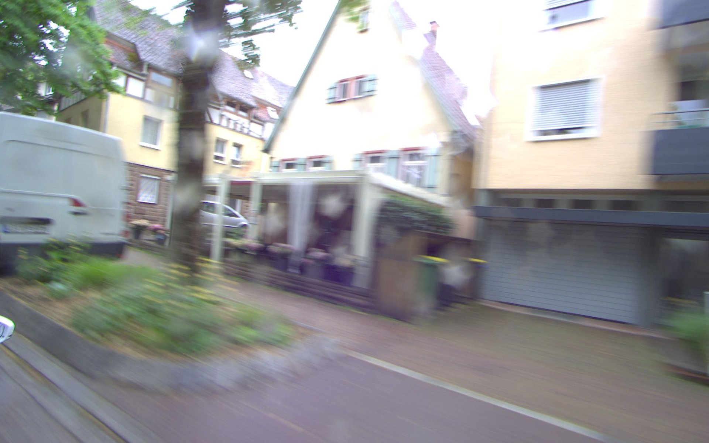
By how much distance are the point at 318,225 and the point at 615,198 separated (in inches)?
343

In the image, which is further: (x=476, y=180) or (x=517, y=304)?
(x=476, y=180)

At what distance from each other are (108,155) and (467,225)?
8.50 metres

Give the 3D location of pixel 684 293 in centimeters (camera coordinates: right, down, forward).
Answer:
(748, 135, 829)

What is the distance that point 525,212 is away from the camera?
8.45 meters

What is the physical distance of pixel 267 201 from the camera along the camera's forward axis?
14.6 metres

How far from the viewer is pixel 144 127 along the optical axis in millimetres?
17211

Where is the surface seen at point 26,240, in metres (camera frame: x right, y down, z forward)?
(-4.85, 0.12, 5.36)

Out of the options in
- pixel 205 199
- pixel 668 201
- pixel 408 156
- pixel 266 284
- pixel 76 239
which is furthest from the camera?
pixel 408 156

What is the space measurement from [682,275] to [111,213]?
12.0 m

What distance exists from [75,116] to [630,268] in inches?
917

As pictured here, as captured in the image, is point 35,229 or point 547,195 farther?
point 547,195

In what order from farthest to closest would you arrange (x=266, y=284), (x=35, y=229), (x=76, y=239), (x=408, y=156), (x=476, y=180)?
(x=476, y=180), (x=408, y=156), (x=266, y=284), (x=76, y=239), (x=35, y=229)

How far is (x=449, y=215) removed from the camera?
34.8 ft

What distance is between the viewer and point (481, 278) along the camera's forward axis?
9937 millimetres

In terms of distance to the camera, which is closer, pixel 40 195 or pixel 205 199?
pixel 205 199

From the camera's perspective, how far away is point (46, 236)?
555 centimetres

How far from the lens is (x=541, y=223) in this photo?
9316 millimetres

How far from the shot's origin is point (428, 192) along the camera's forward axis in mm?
10892

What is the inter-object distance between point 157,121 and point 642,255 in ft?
63.2

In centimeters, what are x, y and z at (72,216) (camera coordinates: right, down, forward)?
(-453, -23, 582)

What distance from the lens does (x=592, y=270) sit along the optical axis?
871 centimetres

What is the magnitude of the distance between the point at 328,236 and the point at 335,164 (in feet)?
8.47
